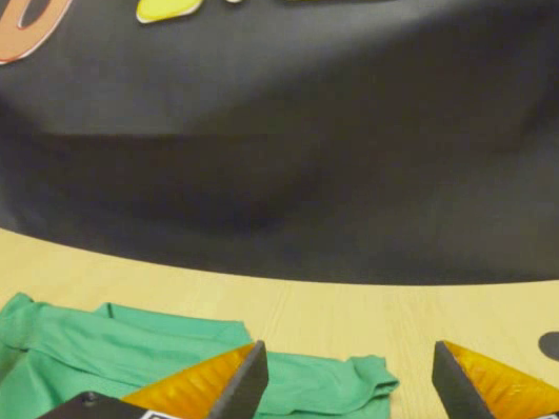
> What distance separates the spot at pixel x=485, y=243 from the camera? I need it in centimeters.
~53.2 centimeters
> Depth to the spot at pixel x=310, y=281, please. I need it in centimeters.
~65.0 centimeters
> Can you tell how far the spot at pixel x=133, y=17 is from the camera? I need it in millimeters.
~554 millimeters
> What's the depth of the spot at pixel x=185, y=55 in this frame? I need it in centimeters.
~55.4 centimeters
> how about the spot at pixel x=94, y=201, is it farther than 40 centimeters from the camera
yep
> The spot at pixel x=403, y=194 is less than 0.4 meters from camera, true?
nope
